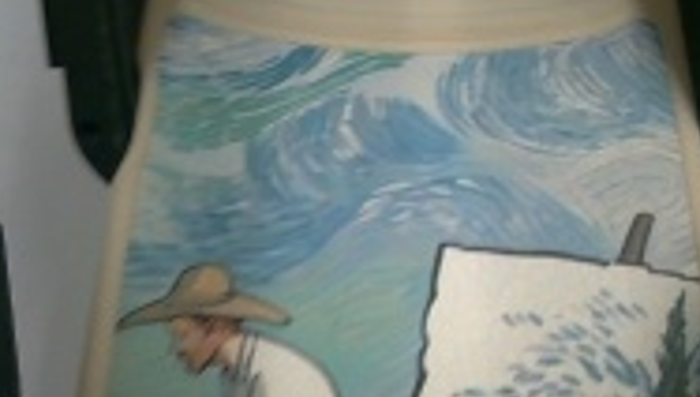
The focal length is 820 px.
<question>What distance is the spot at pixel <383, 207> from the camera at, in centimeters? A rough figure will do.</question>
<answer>9</answer>
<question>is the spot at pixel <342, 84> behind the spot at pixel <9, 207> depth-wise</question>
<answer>no</answer>
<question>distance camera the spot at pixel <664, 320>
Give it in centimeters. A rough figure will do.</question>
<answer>9</answer>
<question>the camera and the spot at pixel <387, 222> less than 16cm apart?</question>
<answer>yes</answer>
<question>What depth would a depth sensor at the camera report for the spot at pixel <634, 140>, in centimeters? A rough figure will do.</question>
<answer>10</answer>
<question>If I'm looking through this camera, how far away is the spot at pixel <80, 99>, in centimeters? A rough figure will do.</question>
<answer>11</answer>
